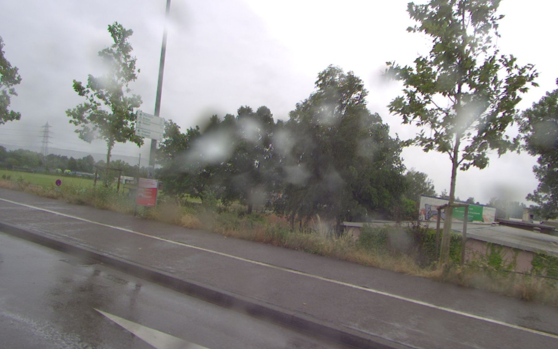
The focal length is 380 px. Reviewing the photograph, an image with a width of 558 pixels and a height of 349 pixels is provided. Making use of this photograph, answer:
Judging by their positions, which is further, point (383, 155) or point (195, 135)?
point (383, 155)

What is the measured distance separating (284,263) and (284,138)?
1202 inches

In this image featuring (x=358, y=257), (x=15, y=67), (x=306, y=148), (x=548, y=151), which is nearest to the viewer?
(x=358, y=257)

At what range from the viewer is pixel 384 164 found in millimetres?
55163

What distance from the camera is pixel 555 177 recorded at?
26360 millimetres

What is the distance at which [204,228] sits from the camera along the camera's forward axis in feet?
37.6

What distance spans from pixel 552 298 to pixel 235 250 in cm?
626

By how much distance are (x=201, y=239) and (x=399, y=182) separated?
169 feet

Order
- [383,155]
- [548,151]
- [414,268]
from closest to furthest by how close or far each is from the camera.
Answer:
1. [414,268]
2. [548,151]
3. [383,155]

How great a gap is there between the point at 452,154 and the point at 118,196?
12.0 metres

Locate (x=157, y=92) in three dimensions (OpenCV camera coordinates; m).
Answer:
(-4.01, -2.61, 13.18)

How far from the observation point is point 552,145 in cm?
2528

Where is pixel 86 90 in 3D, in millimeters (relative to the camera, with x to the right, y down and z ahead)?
(-7720, -3223, 16111)

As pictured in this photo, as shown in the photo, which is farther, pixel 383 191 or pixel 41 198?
pixel 383 191

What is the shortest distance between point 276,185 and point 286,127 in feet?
26.9

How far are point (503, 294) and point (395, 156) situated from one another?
50.8 meters

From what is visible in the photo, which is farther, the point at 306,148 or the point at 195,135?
the point at 195,135

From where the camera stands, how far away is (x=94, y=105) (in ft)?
53.2

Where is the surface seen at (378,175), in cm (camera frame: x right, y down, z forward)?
(1307, 15, 4937)

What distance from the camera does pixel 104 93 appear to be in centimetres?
1597

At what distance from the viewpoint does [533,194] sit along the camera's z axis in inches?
1140

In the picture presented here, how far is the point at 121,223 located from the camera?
1111cm

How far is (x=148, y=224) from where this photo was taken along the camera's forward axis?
37.3 feet
